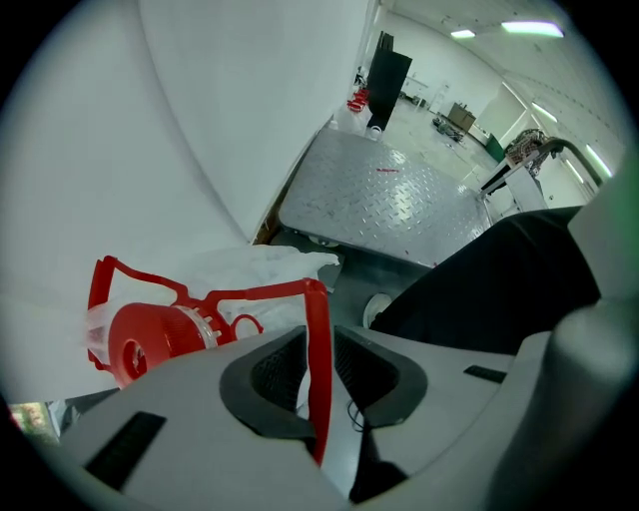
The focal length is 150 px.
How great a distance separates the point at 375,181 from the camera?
552 mm

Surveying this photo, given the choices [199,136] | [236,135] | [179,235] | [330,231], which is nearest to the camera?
[199,136]

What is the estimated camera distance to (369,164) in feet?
1.92

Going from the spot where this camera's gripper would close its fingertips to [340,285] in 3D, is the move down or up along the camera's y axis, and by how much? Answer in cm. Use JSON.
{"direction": "down", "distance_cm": 6.8}

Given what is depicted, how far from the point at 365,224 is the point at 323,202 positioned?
0.16 meters

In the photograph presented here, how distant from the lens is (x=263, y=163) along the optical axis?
37.6cm

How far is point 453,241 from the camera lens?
50.5 cm

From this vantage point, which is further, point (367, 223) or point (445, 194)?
point (445, 194)

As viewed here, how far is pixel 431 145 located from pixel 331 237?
294.4 cm

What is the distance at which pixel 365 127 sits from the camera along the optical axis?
3.294 feet

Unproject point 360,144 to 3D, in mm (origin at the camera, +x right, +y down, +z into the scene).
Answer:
(207, -555, 637)

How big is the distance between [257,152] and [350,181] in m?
0.35

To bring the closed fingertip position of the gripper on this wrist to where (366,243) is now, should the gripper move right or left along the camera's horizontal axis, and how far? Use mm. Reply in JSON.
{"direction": "right", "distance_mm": 143}

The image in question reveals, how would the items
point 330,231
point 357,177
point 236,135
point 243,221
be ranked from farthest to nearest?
point 357,177, point 330,231, point 243,221, point 236,135

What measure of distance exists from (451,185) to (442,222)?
0.35m

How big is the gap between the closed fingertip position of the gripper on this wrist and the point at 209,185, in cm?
31.3

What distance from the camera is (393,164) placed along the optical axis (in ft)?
2.00

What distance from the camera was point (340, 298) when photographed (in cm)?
56.9

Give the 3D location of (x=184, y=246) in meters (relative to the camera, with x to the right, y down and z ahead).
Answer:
(-0.251, -0.017, 0.224)

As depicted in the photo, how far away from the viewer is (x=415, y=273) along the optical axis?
2.027 ft

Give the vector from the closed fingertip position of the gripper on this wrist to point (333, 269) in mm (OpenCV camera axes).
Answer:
(48, 4, 463)

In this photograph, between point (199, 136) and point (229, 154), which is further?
point (229, 154)

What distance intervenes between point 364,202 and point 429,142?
9.323 feet

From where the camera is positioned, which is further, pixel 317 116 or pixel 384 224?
pixel 317 116

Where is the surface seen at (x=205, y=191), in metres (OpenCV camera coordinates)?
(-0.215, -0.121, 0.231)

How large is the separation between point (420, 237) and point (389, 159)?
0.42 metres

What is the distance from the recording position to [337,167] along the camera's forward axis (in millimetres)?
556
